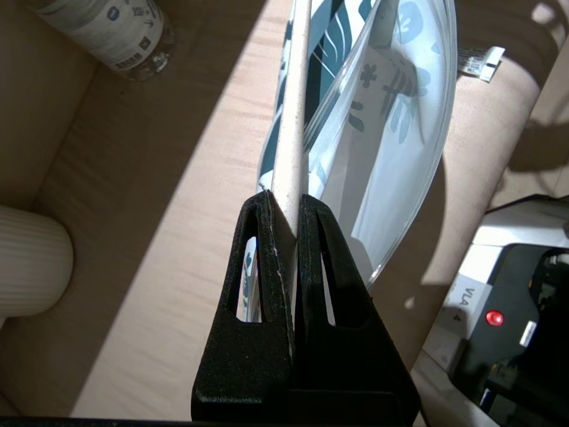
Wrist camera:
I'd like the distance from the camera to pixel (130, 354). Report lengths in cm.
About 28.7 centimeters.
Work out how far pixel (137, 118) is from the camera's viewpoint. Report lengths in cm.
About 33.6 centimeters.
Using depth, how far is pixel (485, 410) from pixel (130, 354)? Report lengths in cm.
The distance is about 62.7 centimeters.
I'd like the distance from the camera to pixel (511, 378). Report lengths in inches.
It's roughly 26.0 inches from the lens.
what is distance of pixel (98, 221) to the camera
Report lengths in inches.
Roughly 12.8 inches from the viewpoint.
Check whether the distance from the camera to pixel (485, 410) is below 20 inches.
No
